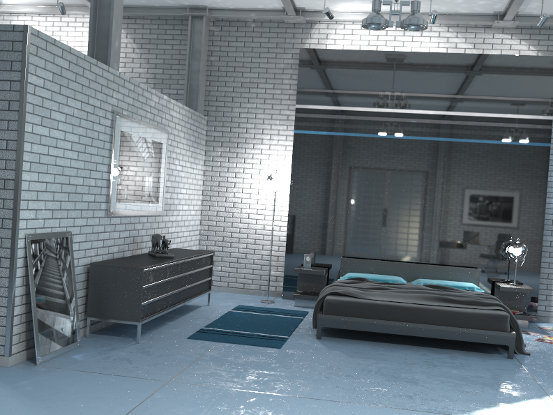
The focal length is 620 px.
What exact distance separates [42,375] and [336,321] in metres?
2.83

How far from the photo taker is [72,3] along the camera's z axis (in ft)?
29.8

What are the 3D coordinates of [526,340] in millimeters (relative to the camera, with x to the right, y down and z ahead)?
(2807, 1489, 6854)

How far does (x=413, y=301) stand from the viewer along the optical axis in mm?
6261

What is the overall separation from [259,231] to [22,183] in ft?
15.0

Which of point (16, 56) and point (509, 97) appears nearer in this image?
point (16, 56)

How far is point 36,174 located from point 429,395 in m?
3.40

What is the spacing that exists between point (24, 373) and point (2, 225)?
1.08 meters

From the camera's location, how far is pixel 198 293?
23.9 ft

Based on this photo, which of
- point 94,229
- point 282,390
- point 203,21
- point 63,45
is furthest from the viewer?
point 203,21

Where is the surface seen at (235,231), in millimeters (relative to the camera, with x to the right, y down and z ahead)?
(-589, 342, 8904)

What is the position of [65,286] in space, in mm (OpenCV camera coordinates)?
(-1750, 654, 5160)

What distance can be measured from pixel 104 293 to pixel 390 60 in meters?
4.99

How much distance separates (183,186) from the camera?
320 inches

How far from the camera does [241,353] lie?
542cm

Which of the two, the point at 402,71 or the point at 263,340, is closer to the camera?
the point at 263,340

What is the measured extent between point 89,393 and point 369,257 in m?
5.03

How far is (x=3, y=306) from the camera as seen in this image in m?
4.58

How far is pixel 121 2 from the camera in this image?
609 cm

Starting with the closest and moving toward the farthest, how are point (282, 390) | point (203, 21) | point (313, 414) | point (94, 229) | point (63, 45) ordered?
point (313, 414)
point (282, 390)
point (63, 45)
point (94, 229)
point (203, 21)

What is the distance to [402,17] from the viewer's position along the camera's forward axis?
829 cm

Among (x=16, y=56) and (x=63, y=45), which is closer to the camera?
(x=16, y=56)

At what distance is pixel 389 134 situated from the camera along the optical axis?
27.5ft
